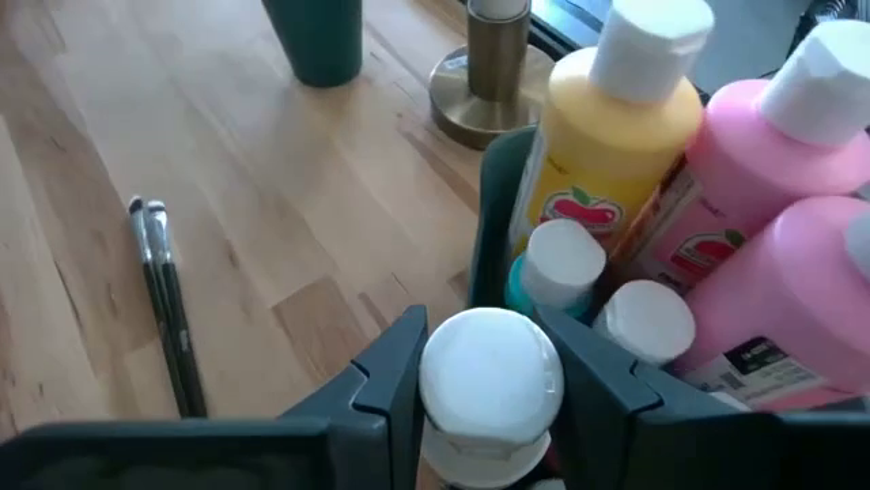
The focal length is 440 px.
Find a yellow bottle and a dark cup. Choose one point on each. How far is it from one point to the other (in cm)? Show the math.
Yellow bottle: pixel (620, 116), depth ≈ 13.0 cm
Dark cup: pixel (318, 25), depth ≈ 29.6 cm
Difference across the image ≈ 17.6 cm
Depth difference = 29.6 - 13.0 = 16.6 cm
Distance = sqrt(difference across the image^2 + depth difference^2) = sqrt(17.6^2 + 16.6^2) = 24.2 cm
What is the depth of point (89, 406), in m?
0.21
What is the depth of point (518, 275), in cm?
16.7
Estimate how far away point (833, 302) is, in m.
0.10
